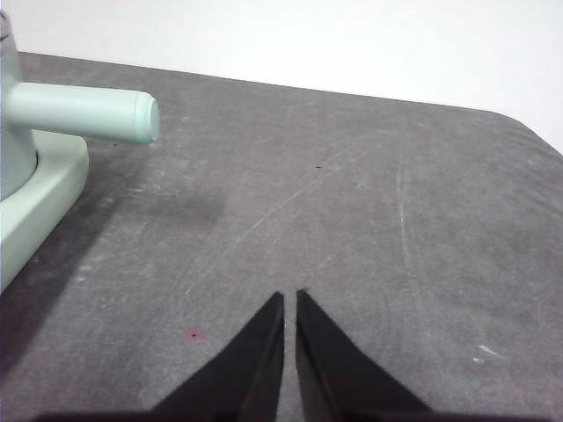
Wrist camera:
The distance between the lens and the point at (384,407) is seven centimetres.
The camera sees the point at (335,318) at a depth of twenty-seven centimetres.
With the point at (231,350) set to zero depth, the point at (511,170) sits at forty-four centimetres.
Of the point at (339,340) and the point at (124,406), the one nearer the lens is the point at (339,340).
